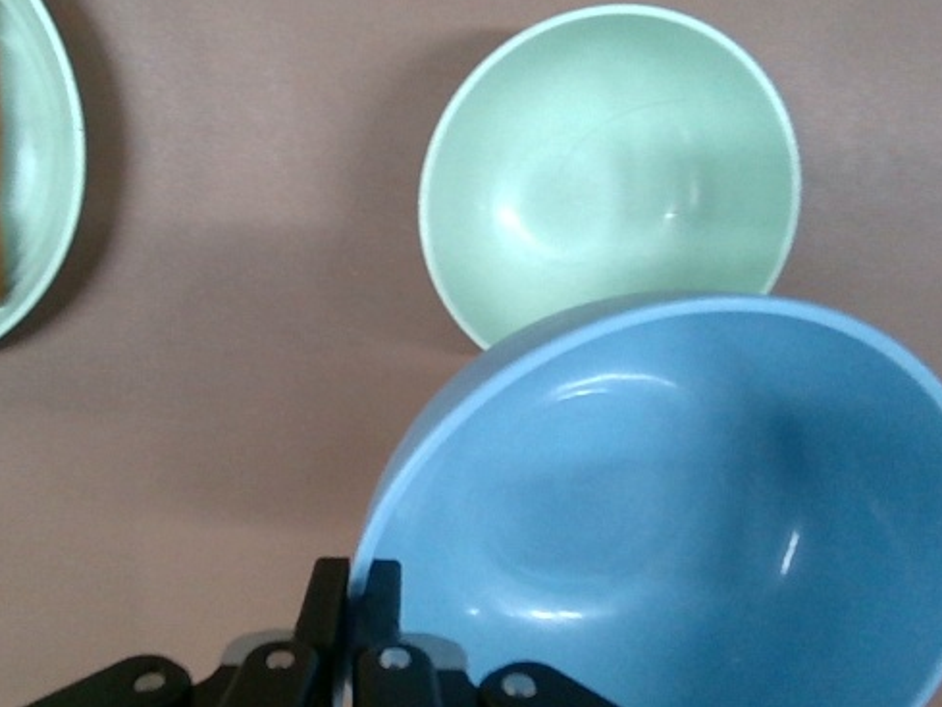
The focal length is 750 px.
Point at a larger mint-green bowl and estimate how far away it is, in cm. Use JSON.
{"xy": [609, 166], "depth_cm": 30.4}
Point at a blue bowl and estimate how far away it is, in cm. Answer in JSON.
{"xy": [686, 534], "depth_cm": 19.2}
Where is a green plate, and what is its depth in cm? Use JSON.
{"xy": [52, 130], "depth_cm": 30.4}
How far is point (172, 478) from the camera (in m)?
0.351
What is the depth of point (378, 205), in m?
0.319
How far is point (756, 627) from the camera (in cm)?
18.2
